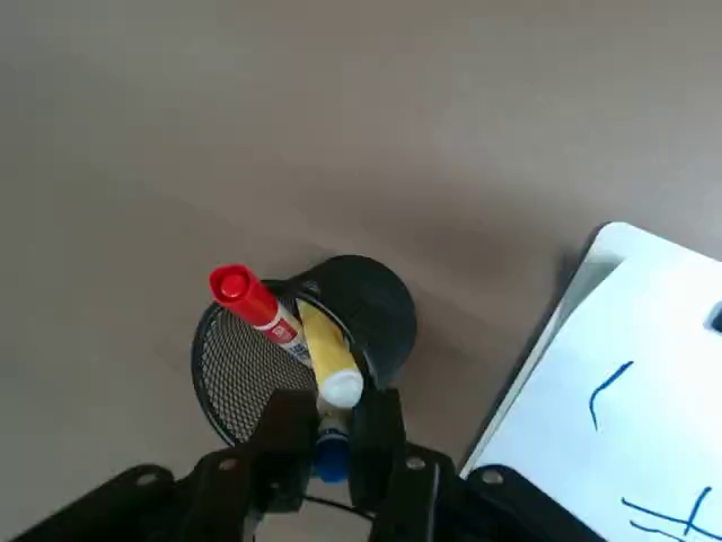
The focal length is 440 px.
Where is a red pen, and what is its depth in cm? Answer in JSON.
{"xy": [254, 304], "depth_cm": 15.6}
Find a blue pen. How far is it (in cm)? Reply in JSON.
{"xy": [328, 461], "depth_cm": 12.7}
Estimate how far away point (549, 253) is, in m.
0.233
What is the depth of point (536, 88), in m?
0.220
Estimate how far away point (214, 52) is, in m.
0.273
